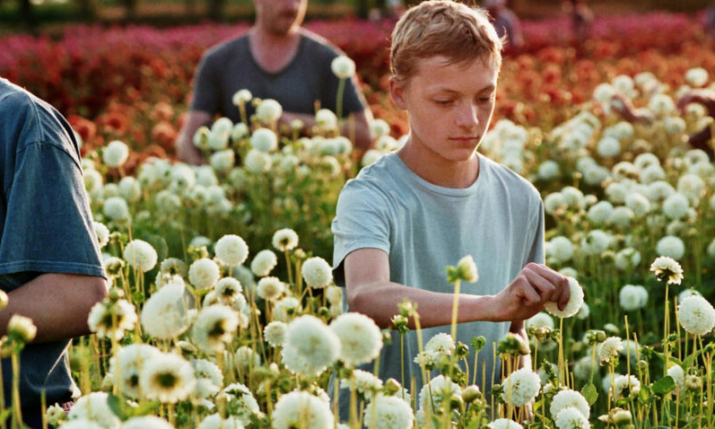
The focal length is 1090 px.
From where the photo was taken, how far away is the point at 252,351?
9.70 feet

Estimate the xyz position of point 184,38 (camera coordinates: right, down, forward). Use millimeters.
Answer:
(-3158, -3215, 19794)

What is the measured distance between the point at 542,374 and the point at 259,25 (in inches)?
164

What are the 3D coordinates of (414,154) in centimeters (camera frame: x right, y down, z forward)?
(16, -17, 303)

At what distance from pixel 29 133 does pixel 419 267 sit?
3.68 feet

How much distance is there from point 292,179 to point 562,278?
11.1ft

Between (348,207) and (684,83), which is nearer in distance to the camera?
(348,207)

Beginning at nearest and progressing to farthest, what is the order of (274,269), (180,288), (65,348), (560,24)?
(180,288)
(65,348)
(274,269)
(560,24)

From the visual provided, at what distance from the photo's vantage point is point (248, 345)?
3.42m

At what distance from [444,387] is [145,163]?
12.7ft

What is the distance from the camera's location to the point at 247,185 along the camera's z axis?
18.4ft

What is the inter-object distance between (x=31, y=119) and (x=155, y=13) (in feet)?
182

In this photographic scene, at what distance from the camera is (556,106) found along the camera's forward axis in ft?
30.6

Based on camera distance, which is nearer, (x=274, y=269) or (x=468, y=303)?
(x=468, y=303)

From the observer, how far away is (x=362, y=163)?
5927 mm

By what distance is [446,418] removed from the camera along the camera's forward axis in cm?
185

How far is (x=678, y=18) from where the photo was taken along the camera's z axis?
89.4 feet

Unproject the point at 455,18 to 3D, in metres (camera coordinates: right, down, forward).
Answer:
(0.26, -0.51, 2.86)

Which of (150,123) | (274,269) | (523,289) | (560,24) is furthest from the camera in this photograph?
(560,24)

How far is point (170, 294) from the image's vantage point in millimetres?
1740

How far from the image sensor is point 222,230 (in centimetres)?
538

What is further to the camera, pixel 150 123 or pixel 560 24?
pixel 560 24

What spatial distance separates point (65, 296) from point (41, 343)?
0.21 meters
